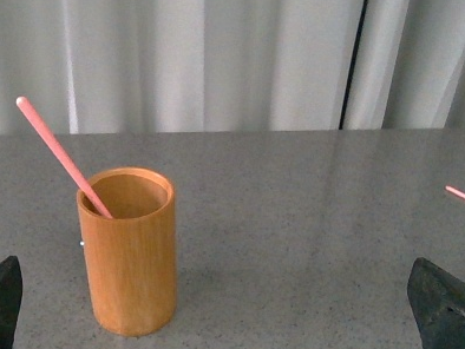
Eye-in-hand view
the holder breadth = 3 in
measured distance the chopstick seen at (60, 153) to the holder seen at (131, 259) = 4 in
the holder estimated length = 6 in
